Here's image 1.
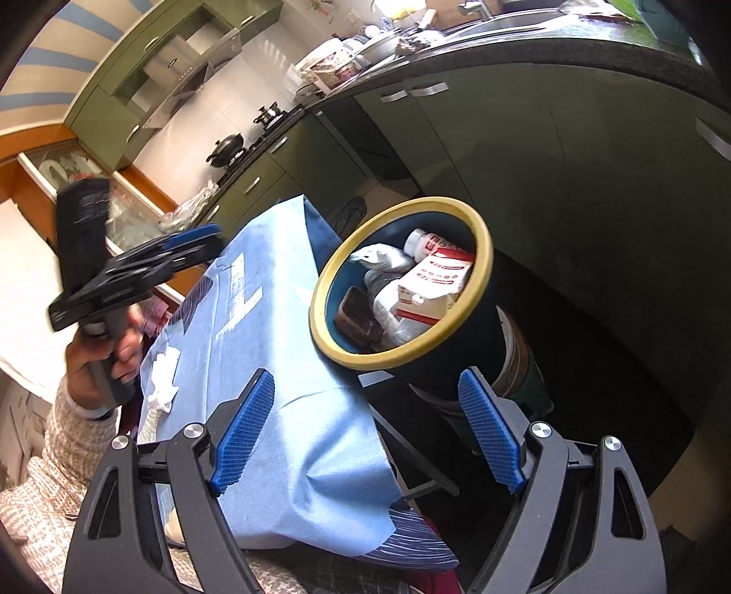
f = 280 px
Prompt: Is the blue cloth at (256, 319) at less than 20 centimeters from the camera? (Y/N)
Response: N.

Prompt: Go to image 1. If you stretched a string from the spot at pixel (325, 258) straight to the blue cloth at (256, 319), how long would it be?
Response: 37.4 centimeters.

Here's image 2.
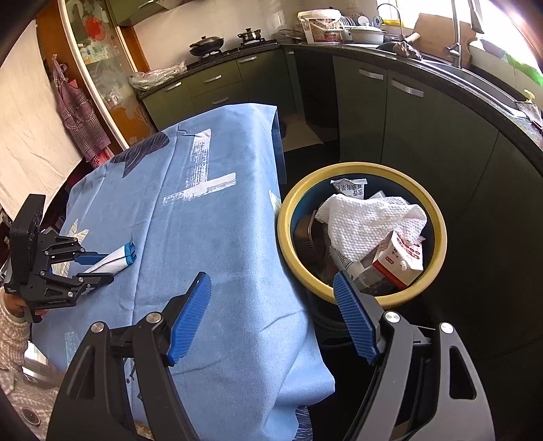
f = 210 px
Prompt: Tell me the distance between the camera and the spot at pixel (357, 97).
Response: 68.4 centimeters.

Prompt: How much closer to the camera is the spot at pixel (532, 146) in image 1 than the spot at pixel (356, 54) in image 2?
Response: 14.7 centimeters.

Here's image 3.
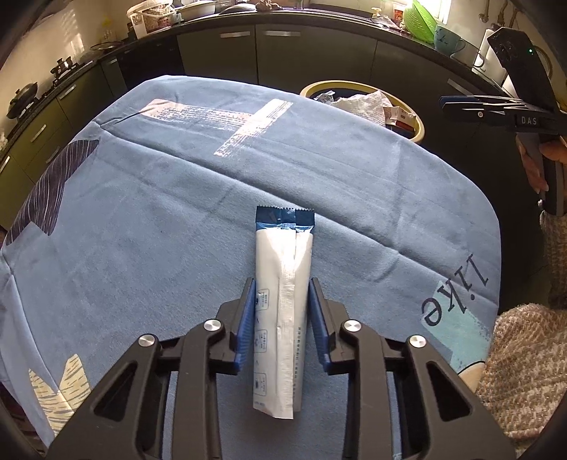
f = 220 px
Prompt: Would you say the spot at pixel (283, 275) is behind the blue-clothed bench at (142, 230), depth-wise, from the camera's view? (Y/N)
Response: N.

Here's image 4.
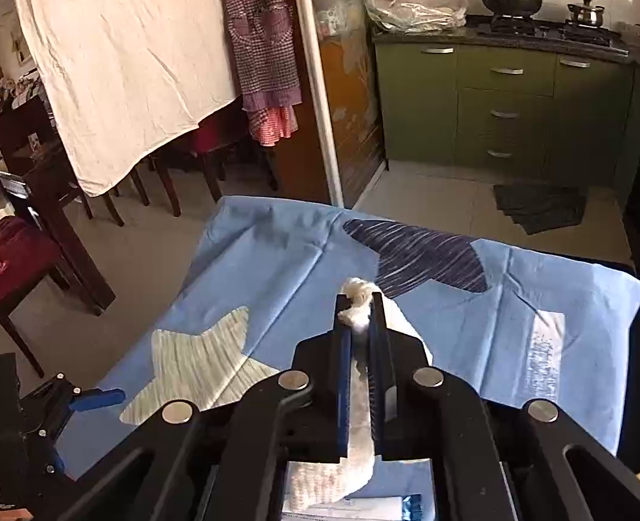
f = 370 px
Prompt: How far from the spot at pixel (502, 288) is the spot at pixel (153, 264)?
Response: 178.3 centimeters.

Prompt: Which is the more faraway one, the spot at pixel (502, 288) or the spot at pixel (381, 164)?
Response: The spot at pixel (381, 164).

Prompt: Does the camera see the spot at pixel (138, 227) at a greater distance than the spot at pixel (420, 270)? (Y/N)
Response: Y.

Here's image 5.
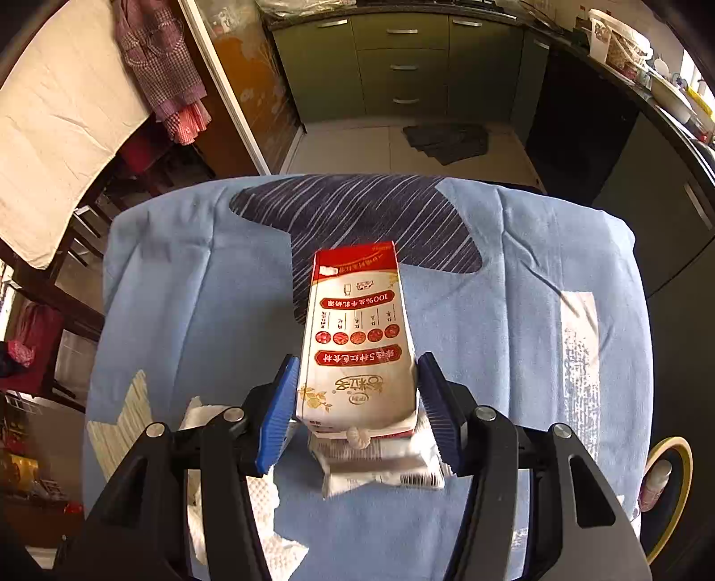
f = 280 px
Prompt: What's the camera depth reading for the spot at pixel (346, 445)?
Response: 13.3 centimeters.

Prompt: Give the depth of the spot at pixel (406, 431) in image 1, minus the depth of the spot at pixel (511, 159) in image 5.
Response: -35.8 centimeters.

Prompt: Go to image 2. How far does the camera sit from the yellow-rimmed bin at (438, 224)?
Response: 22.1 centimeters.

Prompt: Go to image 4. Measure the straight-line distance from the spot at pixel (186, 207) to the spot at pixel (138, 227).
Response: 33.8 centimeters.

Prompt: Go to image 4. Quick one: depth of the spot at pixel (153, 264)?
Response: 182.6 centimeters.

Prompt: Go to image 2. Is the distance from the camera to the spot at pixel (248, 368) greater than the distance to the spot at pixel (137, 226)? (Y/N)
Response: N.

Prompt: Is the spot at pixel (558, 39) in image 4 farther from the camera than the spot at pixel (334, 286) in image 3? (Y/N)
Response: Y.

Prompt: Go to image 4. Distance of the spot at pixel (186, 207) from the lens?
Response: 216.2 centimeters.

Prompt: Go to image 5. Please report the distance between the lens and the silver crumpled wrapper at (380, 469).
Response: 12.6 centimeters.

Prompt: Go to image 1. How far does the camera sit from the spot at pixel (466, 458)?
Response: 67.5 centimeters.

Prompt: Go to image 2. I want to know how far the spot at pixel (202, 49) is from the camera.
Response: 128.8 centimeters.

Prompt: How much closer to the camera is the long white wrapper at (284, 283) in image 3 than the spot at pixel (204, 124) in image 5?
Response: 76.9 centimeters.

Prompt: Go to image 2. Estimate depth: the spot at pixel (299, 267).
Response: 22.4 centimeters.

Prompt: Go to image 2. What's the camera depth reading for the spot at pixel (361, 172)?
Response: 31.2 centimeters.

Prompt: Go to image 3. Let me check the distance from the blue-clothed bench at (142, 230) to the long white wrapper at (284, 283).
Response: 12.1 centimeters.

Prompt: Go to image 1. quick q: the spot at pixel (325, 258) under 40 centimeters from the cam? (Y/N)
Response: N.

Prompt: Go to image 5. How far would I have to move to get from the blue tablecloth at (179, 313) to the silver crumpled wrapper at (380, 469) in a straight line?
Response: 21.8 centimeters.

